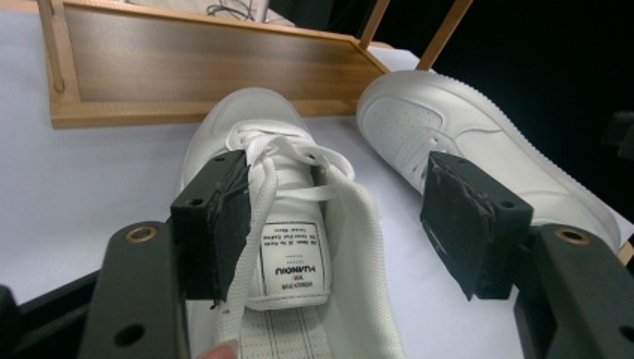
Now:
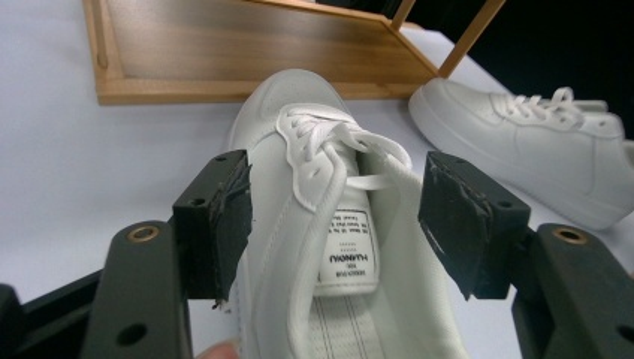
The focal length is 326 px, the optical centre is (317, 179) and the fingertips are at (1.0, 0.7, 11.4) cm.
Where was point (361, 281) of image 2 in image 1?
[308, 293]
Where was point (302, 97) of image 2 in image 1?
[257, 114]
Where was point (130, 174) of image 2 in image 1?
[84, 196]
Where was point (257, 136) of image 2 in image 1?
[208, 153]
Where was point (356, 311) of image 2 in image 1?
[308, 325]
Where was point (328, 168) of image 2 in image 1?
[260, 179]
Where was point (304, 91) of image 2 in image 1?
[259, 109]
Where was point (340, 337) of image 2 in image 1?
[289, 352]
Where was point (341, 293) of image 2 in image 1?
[288, 306]
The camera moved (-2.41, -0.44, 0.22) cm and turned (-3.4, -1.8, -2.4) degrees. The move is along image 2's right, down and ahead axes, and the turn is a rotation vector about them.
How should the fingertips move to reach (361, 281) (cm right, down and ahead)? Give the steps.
Match in image 1: (308, 293)
Lens distortion: small
Without the rotation = (308, 293) rotated by (3.4, 1.8, 2.4) degrees = (314, 271)
Parallax in x = 314 − 361 = -47 px
Pixels from centre = 314 − 317 = -3 px
Depth = (focal length × move right − pixels from centre × move ahead) ÷ parallax = (326 × (-2.41) − (-3) × 0.22) ÷ (-47) = (-785.66 − (-0.66)) ÷ (-47) = -785 ÷ (-47) = 16.7 cm
Right of the camera = (x − centre x) × depth ÷ focal length = (361 − 317) × 16.7 ÷ 326 = 2.3 cm
Down from the camera = (y − centre y) × depth ÷ focal length = (281 − 179) × 16.7 ÷ 326 = 5.2 cm
From the fingertips = (right, down, depth) − fingertips = (2.3, 5.2, 16.7) − (1.0, 0.7, 11.4) = (1.3, 4.5, 5.3) cm
Between the fingers? no
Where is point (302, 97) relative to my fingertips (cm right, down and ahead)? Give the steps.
Match in image 1: (257, 114)
Lens distortion: small
Without the rotation = (257, 114) rotated by (3.4, 1.8, 2.4) degrees = (270, 92)
Parallax in x = 270 − 302 = -32 px
Pixels from centre = 270 − 317 = -47 px
Depth = (focal length × move right − pixels from centre × move ahead) ÷ parallax = (326 × (-2.41) − (-47) × 0.22) ÷ (-32) = (-785.66 − (-10.34)) ÷ (-32) = -775.32 ÷ (-32) = 24.2 cm
Right of the camera = (x − centre x) × depth ÷ focal length = (302 − 317) × 24.2 ÷ 326 = -1.1 cm
Down from the camera = (y − centre y) × depth ÷ focal length = (97 − 179) × 24.2 ÷ 326 = -6.1 cm
From the fingertips = (right, down, depth) − fingertips = (-1.1, -6.1, 24.2) − (1.0, 0.7, 11.4) = (-2.1, -6.8, 12.8) cm
Between the fingers? no
